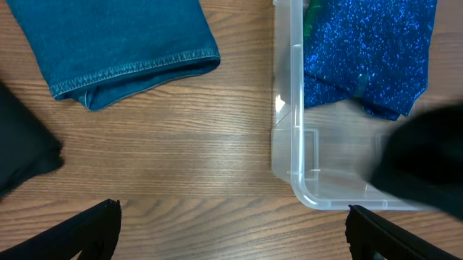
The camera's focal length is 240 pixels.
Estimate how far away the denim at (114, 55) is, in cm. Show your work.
True size ≈ 22.1 cm
Opposite edges: (35, 55), (219, 55)
Apparent size = 219 − 35 = 184 px
Depth = focal length × true size / apparent size = 240 × 22.1 / 184 = 28.8 cm
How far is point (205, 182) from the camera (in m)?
0.329
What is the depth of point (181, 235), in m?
0.316
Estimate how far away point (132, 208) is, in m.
0.313
